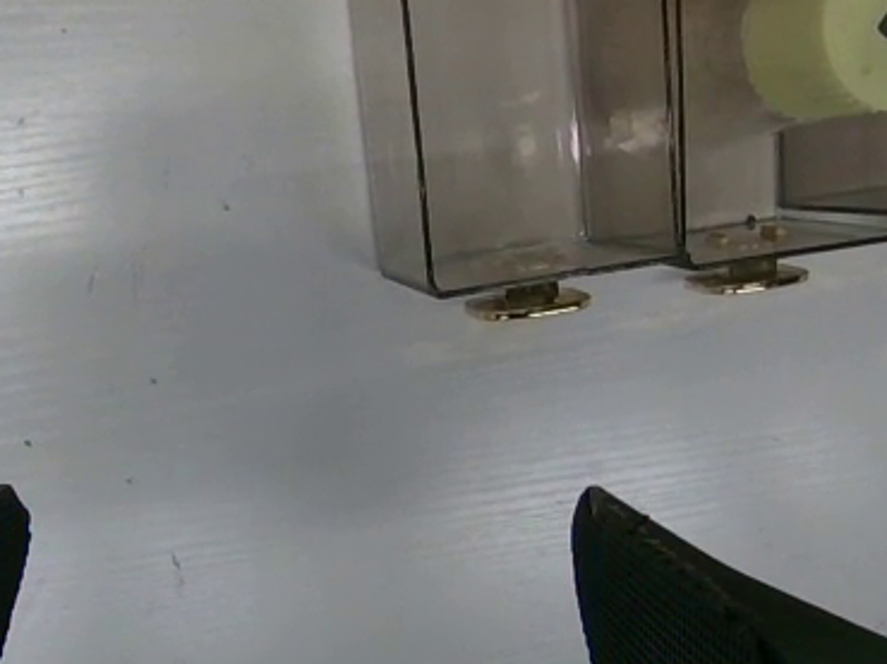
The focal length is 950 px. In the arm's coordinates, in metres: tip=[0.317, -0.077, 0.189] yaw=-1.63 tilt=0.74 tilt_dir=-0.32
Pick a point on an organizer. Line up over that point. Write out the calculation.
Organizer: pixel (535, 135)
Where the gripper would land: (197, 354)
Error right in the picture ≈ 0.119 m
Error up in the picture ≈ 0.075 m
Picture right, in the arm's axes = (cos(yaw), sin(yaw)) = (cos(-1.63), sin(-1.63)) = (-0.059, -0.998)
Picture up, in the arm's axes = (-sin(yaw), cos(yaw)) = (0.998, -0.059)
Move = error right × picture right + error up × picture up = 0.119 × (-0.059, -0.998) + 0.075 × (0.998, -0.059) = (0.068, -0.123) m
Target = tip + move = (0.317, -0.077) + (0.068, -0.123) = (0.385, -0.200) m
Distance to move = √(0.068² + (-0.123)²) = 0.141 m
Lined up already (within 0.02 m)? 0.141 ≥ 0.02, so no
